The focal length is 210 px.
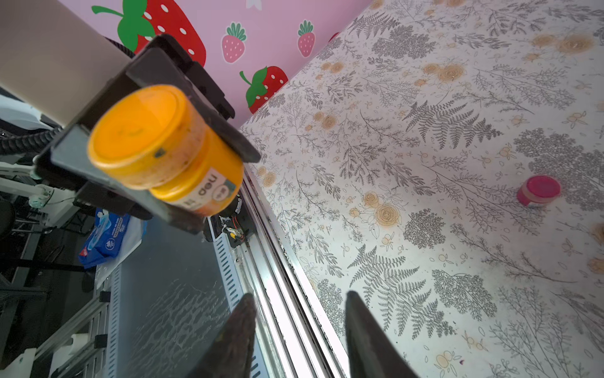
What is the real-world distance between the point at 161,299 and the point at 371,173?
575 millimetres

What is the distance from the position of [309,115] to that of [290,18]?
0.297 metres

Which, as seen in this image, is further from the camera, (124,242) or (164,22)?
(124,242)

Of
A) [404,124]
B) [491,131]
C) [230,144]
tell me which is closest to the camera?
[230,144]

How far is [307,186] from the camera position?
1.570 feet

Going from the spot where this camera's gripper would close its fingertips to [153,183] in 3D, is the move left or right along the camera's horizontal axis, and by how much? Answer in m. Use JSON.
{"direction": "left", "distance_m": 0.046}

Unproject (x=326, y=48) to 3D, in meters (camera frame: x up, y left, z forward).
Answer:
(0.400, -0.087, 0.663)

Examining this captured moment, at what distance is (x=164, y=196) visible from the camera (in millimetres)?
71

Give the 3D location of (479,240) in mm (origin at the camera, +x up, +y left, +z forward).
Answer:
(-74, -263, 305)

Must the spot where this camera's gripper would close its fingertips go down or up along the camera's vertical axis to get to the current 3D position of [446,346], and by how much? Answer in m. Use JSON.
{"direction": "down", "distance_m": 0.145}

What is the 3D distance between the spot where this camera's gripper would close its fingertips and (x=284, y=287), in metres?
0.339

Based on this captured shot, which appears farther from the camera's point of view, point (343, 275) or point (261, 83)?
point (261, 83)

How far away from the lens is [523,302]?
0.262m

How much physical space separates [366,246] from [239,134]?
33.7 centimetres

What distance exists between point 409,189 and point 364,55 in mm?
386

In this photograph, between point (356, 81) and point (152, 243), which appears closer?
point (356, 81)

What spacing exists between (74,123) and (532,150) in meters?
0.516

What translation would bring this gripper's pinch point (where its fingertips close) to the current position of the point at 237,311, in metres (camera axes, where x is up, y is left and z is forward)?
(0.006, 0.024, -0.014)

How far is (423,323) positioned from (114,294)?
31.06 inches

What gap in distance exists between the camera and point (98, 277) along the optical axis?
68.3 cm

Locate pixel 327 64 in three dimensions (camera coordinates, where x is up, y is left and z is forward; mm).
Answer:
(336, -86, 628)

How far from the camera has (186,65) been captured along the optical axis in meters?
0.136

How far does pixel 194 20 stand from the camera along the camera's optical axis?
1.740 feet

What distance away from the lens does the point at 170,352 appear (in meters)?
0.453

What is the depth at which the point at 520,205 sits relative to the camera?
11.87 inches

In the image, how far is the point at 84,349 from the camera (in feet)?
1.781

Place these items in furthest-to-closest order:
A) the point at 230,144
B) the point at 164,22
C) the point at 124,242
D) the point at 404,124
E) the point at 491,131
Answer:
1. the point at 124,242
2. the point at 164,22
3. the point at 404,124
4. the point at 491,131
5. the point at 230,144
